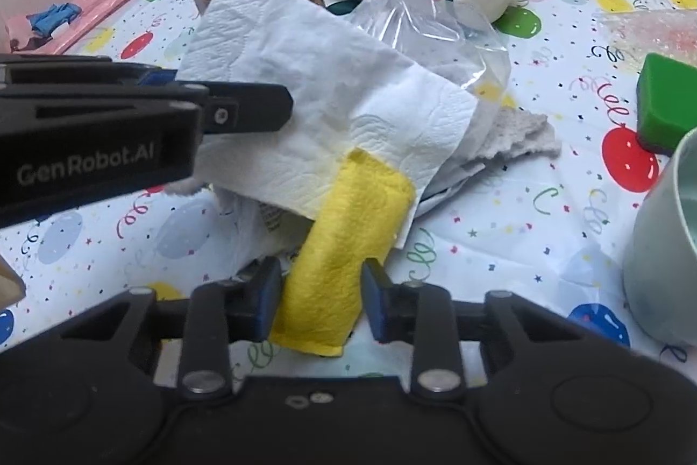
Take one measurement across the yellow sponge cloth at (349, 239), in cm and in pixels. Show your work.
Actual size ~ 8.9 cm
Edges: (298, 350), (385, 164)
Size in the image = sqrt((385 - 298)**2 + (350 - 164)**2) = 205 px
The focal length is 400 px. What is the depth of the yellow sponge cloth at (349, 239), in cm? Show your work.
Distance = focal length * actual size / size in the image = 400 * 8.9 / 205 = 17.4 cm
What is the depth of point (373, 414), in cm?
5.1
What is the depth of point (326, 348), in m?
0.168
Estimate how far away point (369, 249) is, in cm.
16.4
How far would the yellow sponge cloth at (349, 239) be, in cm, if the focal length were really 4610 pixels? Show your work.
Distance = focal length * actual size / size in the image = 4610 * 8.9 / 205 = 200.1 cm
